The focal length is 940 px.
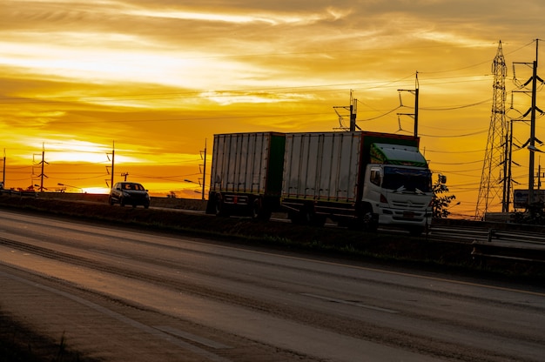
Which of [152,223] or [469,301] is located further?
[152,223]

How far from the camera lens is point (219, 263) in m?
22.8

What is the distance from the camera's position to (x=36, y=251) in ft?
83.0

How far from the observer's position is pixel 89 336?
35.5 ft

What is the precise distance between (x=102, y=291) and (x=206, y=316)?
3.34 meters

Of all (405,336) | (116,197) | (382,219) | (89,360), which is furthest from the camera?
(116,197)

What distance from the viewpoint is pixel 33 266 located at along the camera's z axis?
20.3 metres

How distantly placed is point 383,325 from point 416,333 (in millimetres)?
790

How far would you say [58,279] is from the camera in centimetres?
1752

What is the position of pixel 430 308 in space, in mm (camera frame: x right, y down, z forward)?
(2465, 1989, 14672)

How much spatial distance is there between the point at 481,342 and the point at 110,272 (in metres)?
10.0

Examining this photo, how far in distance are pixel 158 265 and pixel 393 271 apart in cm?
548

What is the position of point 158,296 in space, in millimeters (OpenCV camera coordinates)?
(-1856, 1870, 15250)

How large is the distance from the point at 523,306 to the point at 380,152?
67.0 ft

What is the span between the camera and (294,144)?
138 ft

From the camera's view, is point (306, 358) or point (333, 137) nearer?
point (306, 358)

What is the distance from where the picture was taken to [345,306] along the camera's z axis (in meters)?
14.5

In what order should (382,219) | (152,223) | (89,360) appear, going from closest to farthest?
(89,360) → (382,219) → (152,223)

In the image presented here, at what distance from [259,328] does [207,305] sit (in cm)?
254

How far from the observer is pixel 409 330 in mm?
12070

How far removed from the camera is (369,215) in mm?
35844

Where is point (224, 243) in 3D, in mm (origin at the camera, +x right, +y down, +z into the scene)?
(-1632, 2103, 31781)

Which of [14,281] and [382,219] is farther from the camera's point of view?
[382,219]
